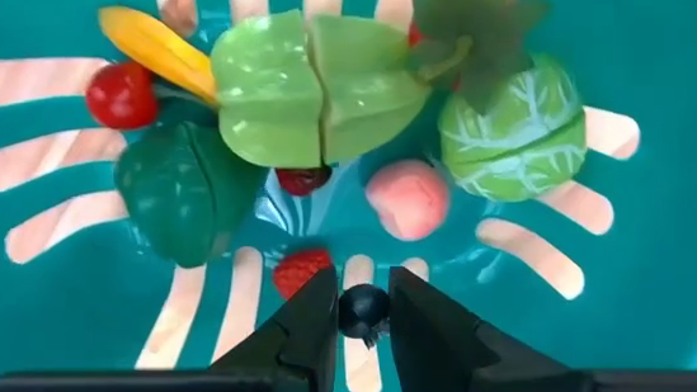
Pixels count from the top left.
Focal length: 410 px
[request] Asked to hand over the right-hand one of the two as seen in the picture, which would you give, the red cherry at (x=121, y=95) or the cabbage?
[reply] The cabbage.
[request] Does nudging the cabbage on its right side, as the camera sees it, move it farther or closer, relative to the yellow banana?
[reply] Closer.
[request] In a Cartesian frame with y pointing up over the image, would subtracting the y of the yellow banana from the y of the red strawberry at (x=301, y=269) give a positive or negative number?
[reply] Negative.
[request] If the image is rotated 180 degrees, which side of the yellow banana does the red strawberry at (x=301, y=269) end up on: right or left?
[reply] Left.
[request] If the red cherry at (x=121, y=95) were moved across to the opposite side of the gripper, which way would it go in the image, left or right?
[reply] Right.
